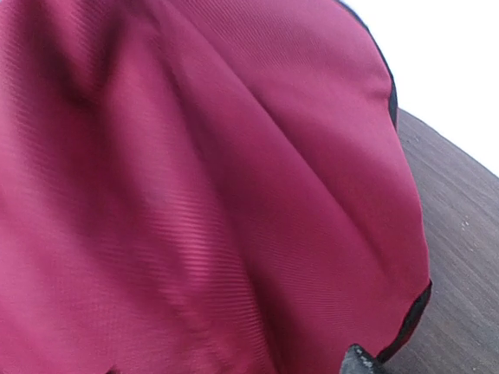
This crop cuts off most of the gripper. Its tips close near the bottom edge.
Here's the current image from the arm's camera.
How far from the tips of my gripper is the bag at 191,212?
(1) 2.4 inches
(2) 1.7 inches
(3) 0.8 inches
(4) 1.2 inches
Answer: 1
